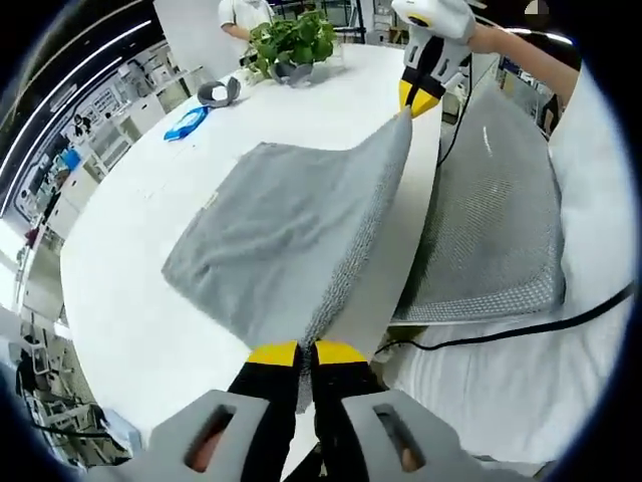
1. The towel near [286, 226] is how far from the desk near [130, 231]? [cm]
40.1 cm
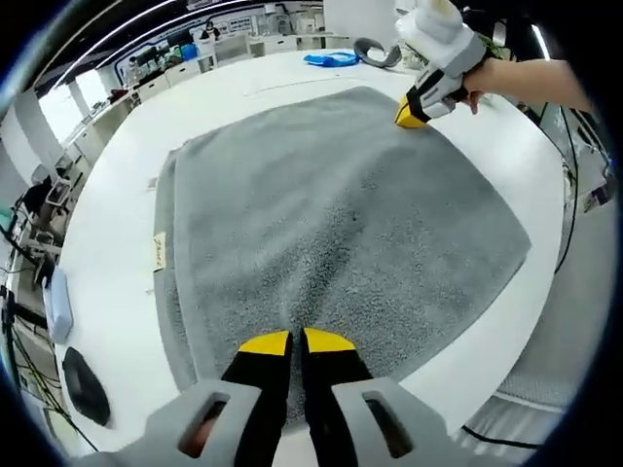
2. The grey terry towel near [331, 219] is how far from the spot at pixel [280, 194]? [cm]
5.1 cm
